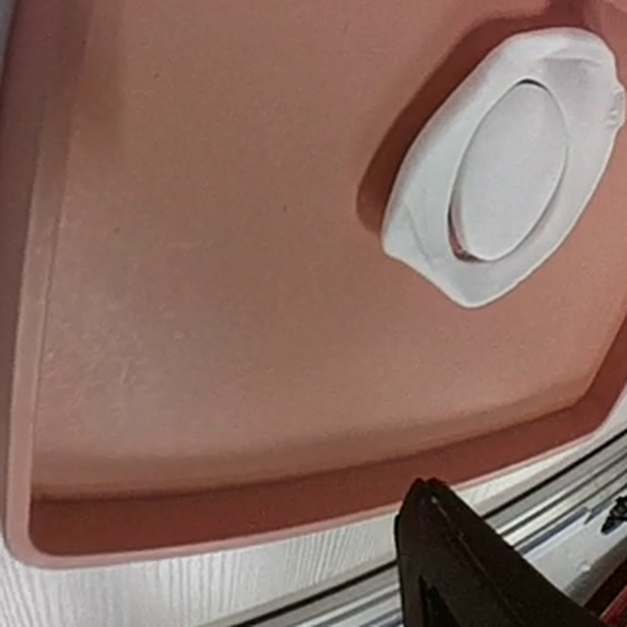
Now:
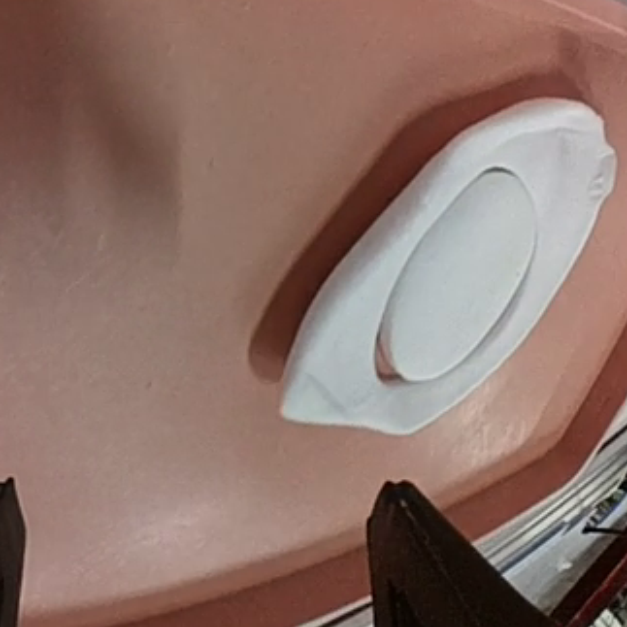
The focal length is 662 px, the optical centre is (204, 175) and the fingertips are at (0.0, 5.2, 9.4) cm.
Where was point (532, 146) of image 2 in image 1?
[560, 68]
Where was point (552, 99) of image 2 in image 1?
[574, 32]
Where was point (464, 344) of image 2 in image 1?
[514, 233]
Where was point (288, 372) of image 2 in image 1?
[391, 206]
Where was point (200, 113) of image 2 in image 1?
out of view
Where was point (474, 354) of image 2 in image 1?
[521, 246]
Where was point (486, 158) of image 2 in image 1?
[526, 65]
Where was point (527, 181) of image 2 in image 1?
[557, 97]
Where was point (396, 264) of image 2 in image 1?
[465, 136]
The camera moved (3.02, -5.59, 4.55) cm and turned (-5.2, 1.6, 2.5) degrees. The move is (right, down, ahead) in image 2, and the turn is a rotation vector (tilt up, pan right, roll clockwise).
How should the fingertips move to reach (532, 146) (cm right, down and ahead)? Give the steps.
In image 1: (560, 68)
Lens distortion: too large to triangulate
Depth by eye ≈ 16.5 cm
Right of the camera ≈ 8.9 cm
Down from the camera ≈ -0.8 cm
From the fingertips = (right, down, depth) - fingertips = (8.9, -0.8, 16.5) - (0.0, 5.2, 9.4) = (8.9, -6.0, 7.1) cm
Would the fingertips close on that exact spot? no
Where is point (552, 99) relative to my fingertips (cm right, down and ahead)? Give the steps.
In image 1: (574, 32)
Lens distortion: too large to triangulate
Depth by eye ≈ 16.2 cm
Right of the camera ≈ 9.4 cm
Down from the camera ≈ -2.1 cm
From the fingertips = (right, down, depth) - fingertips = (9.4, -2.1, 16.2) - (0.0, 5.2, 9.4) = (9.4, -7.3, 6.8) cm
Would the fingertips close on that exact spot? no
